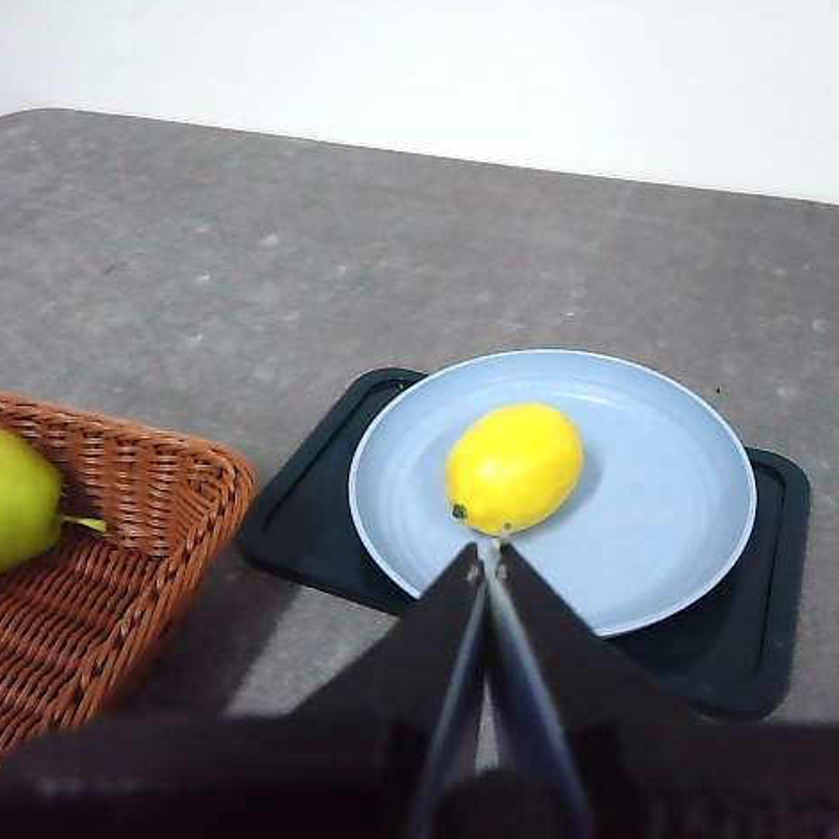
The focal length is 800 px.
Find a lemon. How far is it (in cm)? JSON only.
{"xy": [513, 469], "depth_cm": 36.2}
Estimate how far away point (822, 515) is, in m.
0.41
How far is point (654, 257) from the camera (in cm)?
61.7
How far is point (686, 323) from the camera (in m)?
0.55
